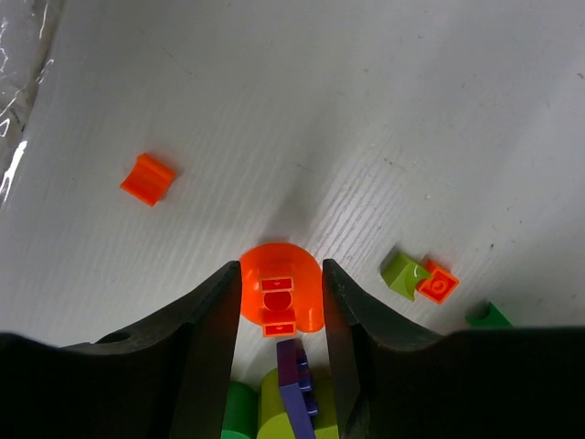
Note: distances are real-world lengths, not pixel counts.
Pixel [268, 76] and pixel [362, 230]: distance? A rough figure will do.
about 8 cm
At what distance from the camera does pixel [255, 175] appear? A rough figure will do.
about 16 cm
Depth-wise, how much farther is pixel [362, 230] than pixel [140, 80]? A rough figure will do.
about 3 cm
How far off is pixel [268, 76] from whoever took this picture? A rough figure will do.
about 15 cm
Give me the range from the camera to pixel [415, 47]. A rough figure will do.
about 15 cm
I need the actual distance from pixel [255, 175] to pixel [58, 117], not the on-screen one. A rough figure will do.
about 8 cm
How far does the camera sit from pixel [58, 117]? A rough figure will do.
about 15 cm
